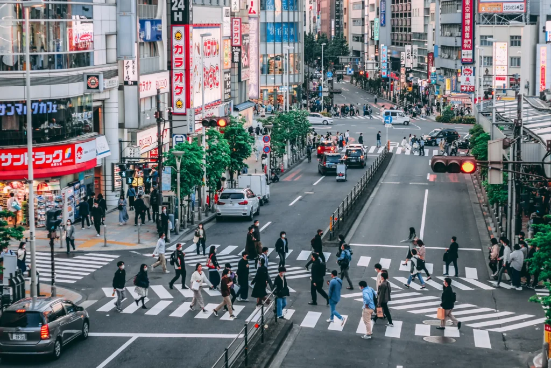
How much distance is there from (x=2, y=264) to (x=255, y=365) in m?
11.6

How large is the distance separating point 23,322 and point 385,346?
9906mm

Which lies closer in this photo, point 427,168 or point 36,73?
point 36,73

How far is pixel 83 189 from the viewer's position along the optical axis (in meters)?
47.4

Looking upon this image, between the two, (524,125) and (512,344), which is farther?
(524,125)

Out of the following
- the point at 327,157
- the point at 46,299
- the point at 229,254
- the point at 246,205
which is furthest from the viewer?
the point at 327,157

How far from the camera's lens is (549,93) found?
228 ft

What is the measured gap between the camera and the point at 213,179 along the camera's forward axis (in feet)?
163

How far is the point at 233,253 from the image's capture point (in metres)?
38.5

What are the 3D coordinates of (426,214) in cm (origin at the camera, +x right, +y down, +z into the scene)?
(867, 172, 4994)

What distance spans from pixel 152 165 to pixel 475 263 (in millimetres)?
22481

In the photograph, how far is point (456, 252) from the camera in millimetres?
34062

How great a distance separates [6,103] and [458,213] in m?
25.6

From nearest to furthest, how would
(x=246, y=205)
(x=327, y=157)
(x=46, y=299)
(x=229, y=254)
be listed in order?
(x=46, y=299), (x=229, y=254), (x=246, y=205), (x=327, y=157)

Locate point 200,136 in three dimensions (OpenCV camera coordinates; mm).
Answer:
(-4404, -2778, 51188)

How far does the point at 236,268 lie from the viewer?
3525 centimetres

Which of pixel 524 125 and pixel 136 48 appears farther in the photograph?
pixel 136 48

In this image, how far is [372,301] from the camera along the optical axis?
2553 cm

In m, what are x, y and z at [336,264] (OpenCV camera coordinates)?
(2.52, 3.33, 36.25)

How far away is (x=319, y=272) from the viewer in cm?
2873

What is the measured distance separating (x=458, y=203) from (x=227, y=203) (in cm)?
1581

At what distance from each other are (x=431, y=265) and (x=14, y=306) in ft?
62.8

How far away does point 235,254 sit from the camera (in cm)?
3822
